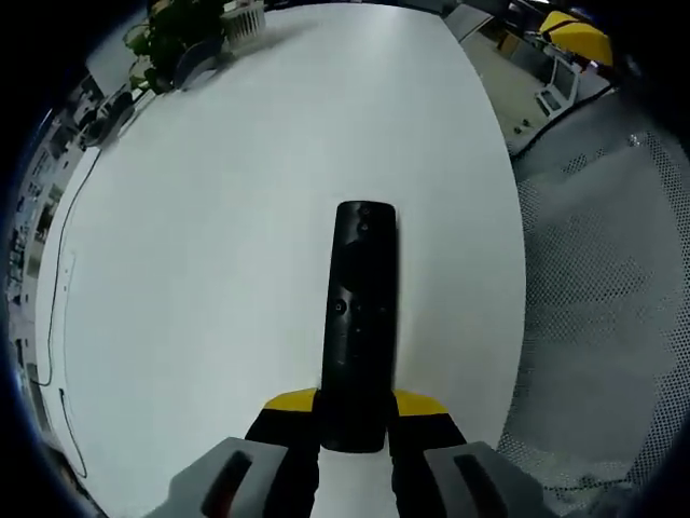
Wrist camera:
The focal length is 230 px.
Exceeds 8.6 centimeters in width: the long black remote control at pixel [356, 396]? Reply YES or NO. NO
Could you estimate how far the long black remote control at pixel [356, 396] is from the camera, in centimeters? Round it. 10 centimeters
